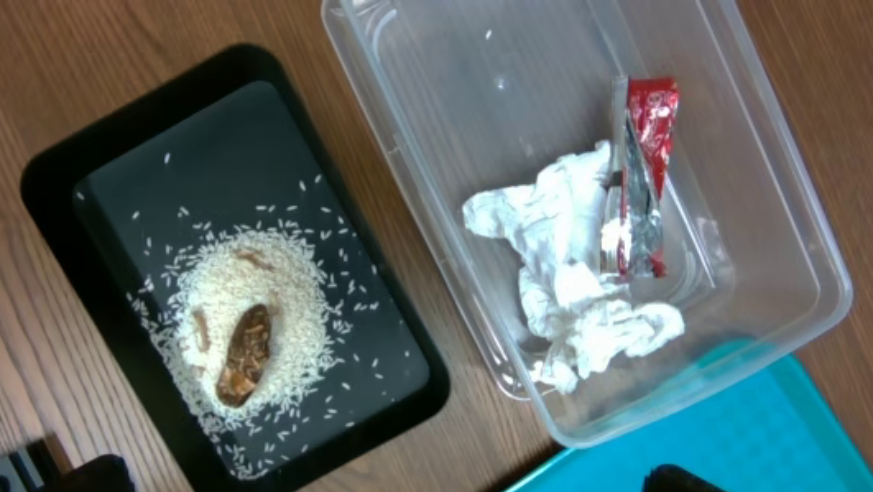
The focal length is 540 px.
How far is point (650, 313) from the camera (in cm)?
32.4
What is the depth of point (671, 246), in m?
0.384
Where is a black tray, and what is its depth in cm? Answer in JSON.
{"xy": [221, 120], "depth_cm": 36.8}
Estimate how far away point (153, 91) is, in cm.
34.2
